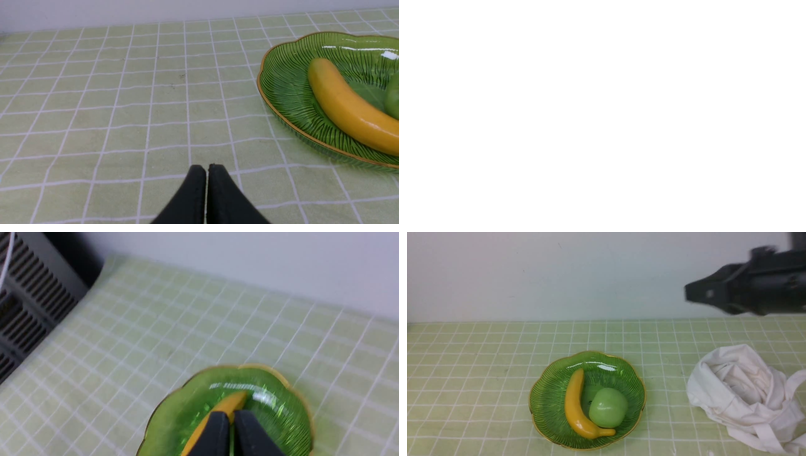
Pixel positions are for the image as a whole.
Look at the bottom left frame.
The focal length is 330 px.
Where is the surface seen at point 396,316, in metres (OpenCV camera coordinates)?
(0.307, -0.043, 0.504)

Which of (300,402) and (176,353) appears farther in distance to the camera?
(176,353)

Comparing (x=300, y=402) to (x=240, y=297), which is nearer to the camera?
(x=300, y=402)

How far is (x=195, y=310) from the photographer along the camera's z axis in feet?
2.146

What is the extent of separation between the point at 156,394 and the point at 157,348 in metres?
0.100

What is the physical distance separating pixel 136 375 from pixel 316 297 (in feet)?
1.143

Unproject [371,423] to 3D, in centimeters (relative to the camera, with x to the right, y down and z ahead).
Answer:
(23.1, 10.8, 43.6)

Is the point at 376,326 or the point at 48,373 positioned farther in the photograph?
the point at 48,373

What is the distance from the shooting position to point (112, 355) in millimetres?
641

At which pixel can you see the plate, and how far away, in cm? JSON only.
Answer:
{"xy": [289, 427], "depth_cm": 41.3}

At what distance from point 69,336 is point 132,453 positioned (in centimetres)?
32.1

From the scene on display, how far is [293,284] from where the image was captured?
0.579 meters

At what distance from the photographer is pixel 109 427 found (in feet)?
1.784

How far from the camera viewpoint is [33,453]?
0.554 meters

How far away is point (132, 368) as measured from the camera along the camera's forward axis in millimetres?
608

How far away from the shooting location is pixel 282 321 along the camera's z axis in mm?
577

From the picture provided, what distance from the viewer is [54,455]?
0.540m

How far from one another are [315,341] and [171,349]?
0.254 m
